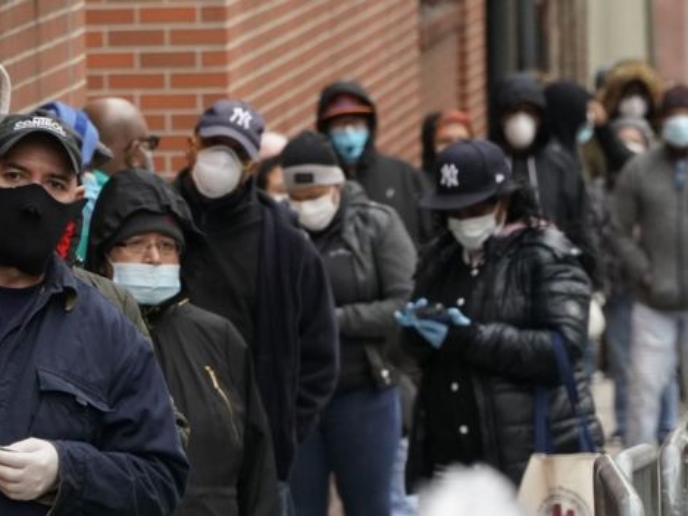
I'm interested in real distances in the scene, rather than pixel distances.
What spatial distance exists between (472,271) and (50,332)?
251 inches

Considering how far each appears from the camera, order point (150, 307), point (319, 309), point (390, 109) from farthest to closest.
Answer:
point (390, 109) → point (319, 309) → point (150, 307)

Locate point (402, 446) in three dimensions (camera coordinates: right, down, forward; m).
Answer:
(0.23, 0.76, 19.31)

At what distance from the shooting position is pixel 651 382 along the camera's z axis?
75.9 ft

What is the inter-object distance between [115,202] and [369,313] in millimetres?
5061

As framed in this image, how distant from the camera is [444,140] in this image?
74.2 feet

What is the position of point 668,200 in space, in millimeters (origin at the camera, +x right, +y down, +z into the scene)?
(1565, -277, 23238)

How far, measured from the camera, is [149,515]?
9090 mm

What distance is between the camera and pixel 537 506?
13947 millimetres

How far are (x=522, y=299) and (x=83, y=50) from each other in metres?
2.42

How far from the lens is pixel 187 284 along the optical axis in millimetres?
14353

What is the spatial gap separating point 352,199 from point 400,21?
31.7 feet

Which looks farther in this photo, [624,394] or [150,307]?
[624,394]

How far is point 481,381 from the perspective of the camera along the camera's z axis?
589 inches

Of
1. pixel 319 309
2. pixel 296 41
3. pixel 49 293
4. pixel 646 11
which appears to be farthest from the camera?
pixel 646 11

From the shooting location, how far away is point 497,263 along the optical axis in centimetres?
1499

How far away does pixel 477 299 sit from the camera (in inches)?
593

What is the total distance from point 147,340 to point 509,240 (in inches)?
228

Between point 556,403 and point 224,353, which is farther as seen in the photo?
point 556,403

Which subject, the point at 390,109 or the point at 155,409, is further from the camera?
the point at 390,109

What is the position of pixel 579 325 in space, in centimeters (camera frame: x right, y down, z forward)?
(73, 21, 1487)

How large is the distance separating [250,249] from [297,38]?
7.62m

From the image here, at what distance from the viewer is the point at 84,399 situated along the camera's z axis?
883cm
